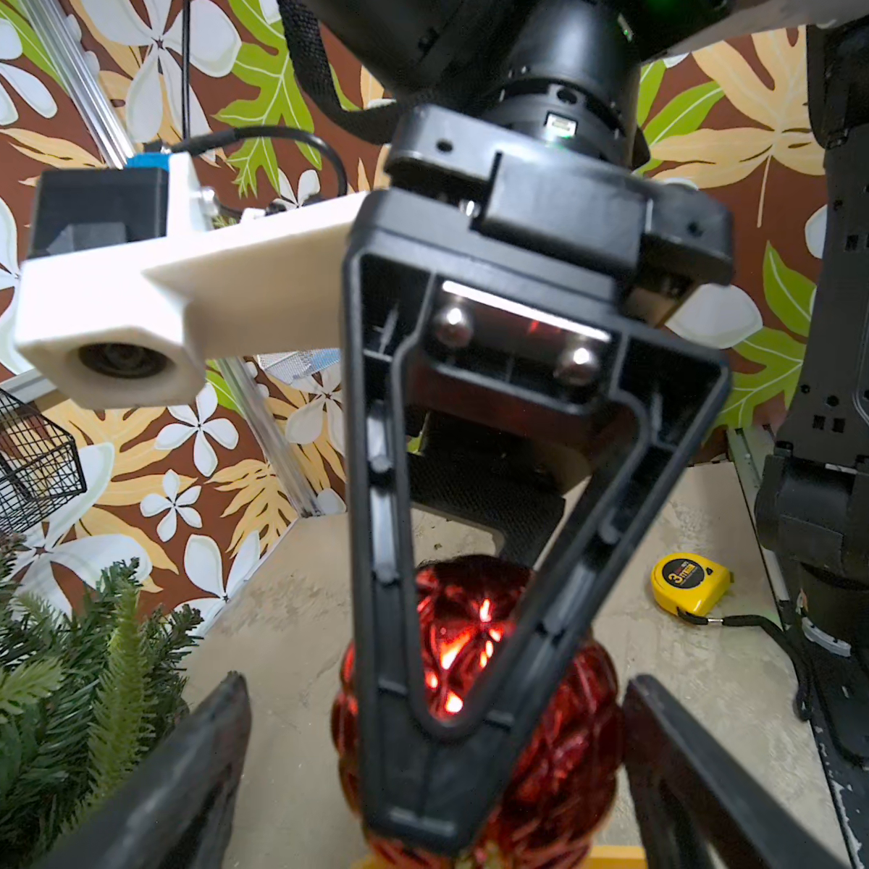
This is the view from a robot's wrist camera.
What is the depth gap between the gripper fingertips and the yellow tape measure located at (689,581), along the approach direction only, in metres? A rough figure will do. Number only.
0.27
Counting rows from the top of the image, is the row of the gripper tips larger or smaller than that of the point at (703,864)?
smaller
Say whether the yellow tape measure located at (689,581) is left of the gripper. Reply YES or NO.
NO
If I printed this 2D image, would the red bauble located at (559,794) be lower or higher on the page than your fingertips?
lower
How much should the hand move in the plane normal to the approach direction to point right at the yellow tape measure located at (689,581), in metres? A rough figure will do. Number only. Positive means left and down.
-0.23, 0.22
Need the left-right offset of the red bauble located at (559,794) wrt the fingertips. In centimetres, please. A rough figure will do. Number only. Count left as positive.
-2
